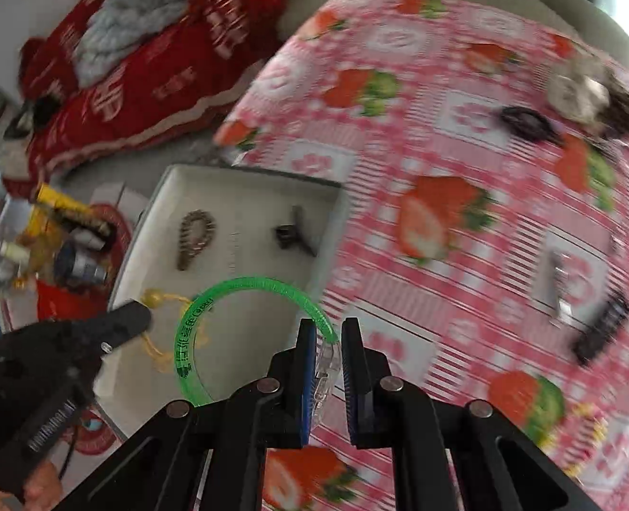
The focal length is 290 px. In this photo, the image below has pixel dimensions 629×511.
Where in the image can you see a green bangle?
[220,306]

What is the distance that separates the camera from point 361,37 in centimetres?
32.4

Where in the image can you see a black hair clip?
[604, 328]

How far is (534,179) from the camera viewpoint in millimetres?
201

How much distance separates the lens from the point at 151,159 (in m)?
1.24

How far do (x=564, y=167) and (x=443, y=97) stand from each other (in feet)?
0.48

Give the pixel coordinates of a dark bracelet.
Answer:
[528, 122]

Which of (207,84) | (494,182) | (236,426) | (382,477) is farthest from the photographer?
(207,84)

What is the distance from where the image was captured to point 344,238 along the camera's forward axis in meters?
0.24

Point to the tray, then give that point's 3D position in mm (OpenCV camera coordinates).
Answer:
(143, 234), at (-187, -22, 282)

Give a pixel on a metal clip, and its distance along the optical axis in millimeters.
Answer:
(559, 282), 172 millimeters

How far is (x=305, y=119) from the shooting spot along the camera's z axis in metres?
0.30

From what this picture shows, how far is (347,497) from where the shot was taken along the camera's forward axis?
0.17m

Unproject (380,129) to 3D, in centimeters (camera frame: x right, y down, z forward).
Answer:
(6.3, -12.3, 26.2)

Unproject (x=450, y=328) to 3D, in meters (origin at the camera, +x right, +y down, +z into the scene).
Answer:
(0.098, 0.053, 0.192)

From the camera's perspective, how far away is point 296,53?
33.6cm

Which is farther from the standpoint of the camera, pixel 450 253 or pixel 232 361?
pixel 232 361

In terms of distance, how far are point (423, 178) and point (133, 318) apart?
24.3 centimetres

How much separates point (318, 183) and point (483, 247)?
14.0 centimetres

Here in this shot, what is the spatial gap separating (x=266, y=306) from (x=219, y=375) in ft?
0.25

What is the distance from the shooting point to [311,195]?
241 millimetres

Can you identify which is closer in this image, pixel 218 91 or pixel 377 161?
pixel 377 161
